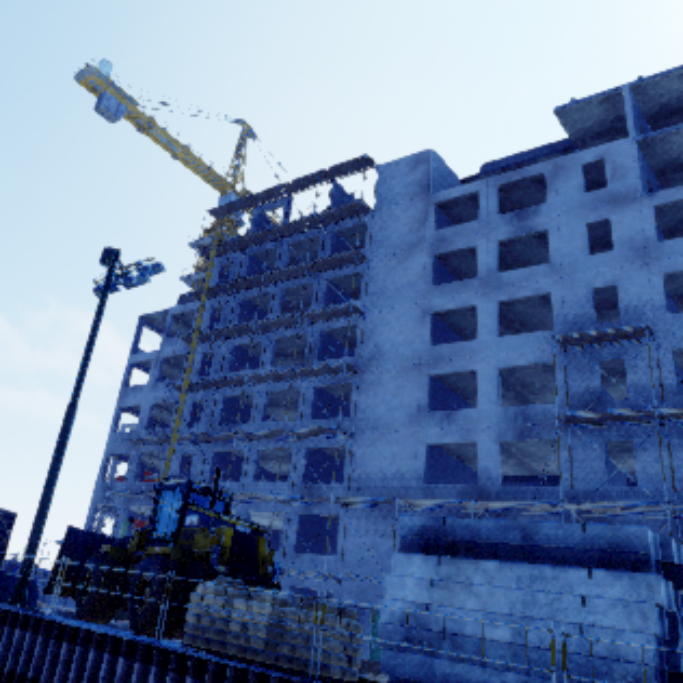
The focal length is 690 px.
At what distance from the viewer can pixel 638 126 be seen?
42440mm

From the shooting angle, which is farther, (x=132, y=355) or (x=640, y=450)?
(x=132, y=355)

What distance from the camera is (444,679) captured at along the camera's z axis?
1177cm

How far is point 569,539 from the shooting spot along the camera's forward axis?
1226cm

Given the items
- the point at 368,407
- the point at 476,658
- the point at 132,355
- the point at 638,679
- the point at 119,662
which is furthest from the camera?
the point at 132,355

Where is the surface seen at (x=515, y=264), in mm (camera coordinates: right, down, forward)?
(10431, -5162, 46302)

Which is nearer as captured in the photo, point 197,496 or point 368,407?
point 197,496

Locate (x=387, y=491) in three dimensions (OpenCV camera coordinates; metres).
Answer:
(2.10, 8.00, 40.55)

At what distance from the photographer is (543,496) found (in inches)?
1424

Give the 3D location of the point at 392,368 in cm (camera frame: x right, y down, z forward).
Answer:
(264, 136, 4352)

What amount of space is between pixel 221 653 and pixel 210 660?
1300 millimetres

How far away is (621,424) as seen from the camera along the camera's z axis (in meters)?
35.6

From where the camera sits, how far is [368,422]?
141 ft

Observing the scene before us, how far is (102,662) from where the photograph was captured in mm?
14913

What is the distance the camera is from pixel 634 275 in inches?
1491

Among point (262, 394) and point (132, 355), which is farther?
point (132, 355)

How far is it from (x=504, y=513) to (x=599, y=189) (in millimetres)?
20885

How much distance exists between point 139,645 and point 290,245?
41.2 metres

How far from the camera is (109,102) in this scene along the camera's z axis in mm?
65207

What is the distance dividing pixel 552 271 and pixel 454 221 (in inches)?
421

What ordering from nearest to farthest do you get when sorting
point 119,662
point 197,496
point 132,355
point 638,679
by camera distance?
1. point 638,679
2. point 119,662
3. point 197,496
4. point 132,355

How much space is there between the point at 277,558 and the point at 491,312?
19013 millimetres

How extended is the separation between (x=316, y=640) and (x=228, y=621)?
2.26m
